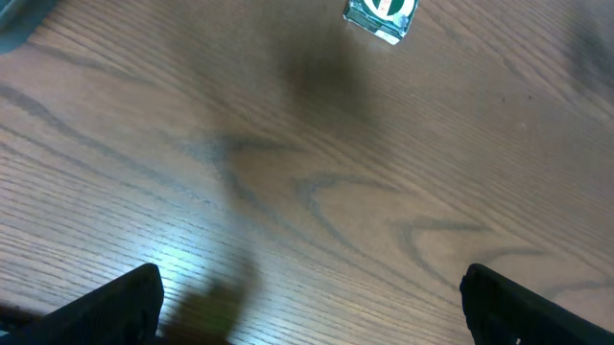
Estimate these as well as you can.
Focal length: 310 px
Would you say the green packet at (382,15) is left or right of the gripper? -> right
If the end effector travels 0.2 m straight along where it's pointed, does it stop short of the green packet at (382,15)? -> yes
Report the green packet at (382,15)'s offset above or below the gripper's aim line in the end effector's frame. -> up 0.077 m
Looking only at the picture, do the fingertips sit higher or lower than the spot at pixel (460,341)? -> higher
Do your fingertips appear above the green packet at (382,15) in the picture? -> no
